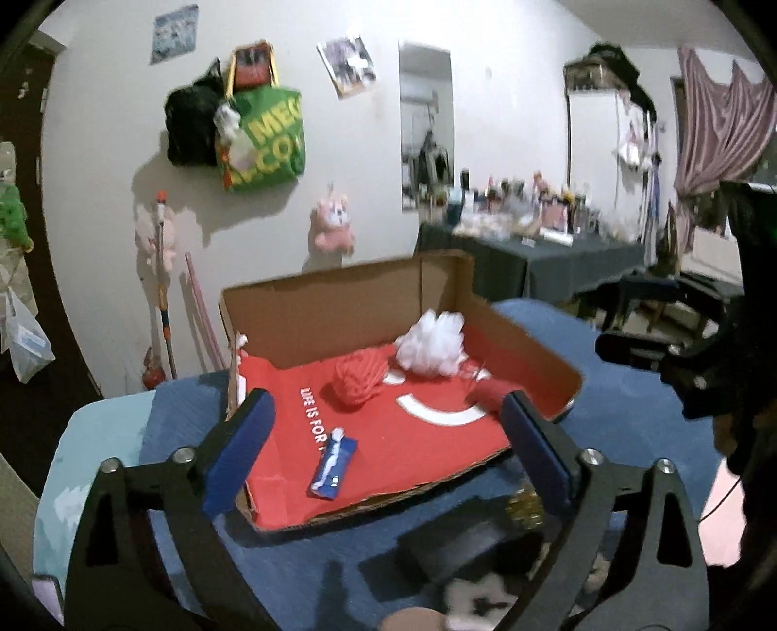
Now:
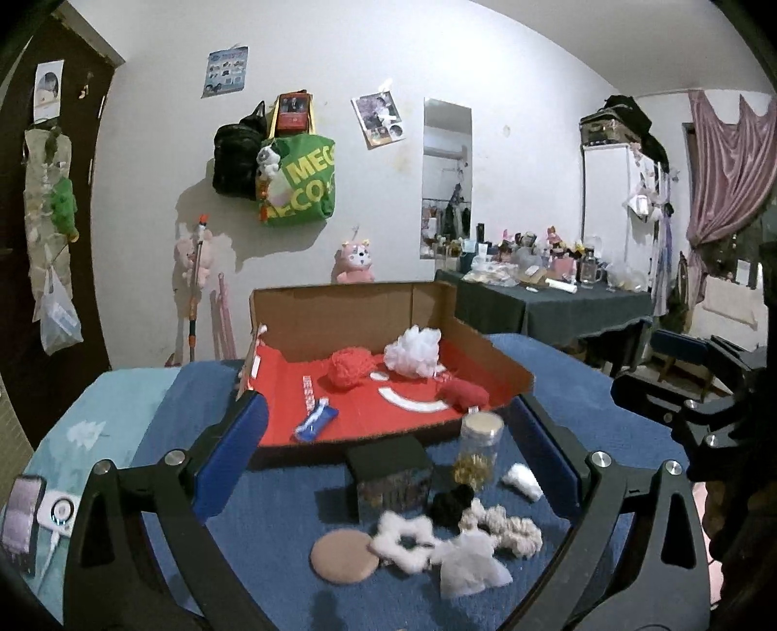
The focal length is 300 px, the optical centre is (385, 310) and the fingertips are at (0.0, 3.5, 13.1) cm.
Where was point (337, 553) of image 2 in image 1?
out of view
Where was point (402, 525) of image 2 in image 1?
[471, 591]
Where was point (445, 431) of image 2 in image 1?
[494, 460]
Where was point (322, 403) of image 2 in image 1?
[336, 438]
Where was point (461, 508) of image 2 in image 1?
[532, 559]
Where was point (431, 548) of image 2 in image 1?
[506, 608]
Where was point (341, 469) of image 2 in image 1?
[382, 529]
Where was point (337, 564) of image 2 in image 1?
out of view
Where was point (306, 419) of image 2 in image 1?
[321, 466]
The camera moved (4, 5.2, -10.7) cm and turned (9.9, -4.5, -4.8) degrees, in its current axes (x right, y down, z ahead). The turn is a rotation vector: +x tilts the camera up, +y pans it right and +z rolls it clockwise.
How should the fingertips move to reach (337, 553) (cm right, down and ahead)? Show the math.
In image 1: out of view, so can't triangulate
Depth by eye ≈ 17.3 cm
Right of the camera ≈ -3.7 cm
Down from the camera ≈ 18.9 cm
From the fingertips = (right, down, depth) − fingertips = (-3.7, 18.9, 17.3) − (0.0, 3.5, 13.1) = (-3.7, 15.4, 4.2) cm
Would closing now pinch that exact spot? no
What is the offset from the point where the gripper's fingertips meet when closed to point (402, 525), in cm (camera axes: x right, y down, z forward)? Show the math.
In image 1: (471, 591)
Lens distortion: too large to triangulate
Depth by eye ≈ 20.2 cm
Right of the camera ≈ 1.4 cm
Down from the camera ≈ 18.0 cm
From the fingertips = (right, down, depth) − fingertips = (1.4, 18.0, 20.2) − (0.0, 3.5, 13.1) = (1.4, 14.5, 7.1) cm
Would closing now pinch that exact spot? no
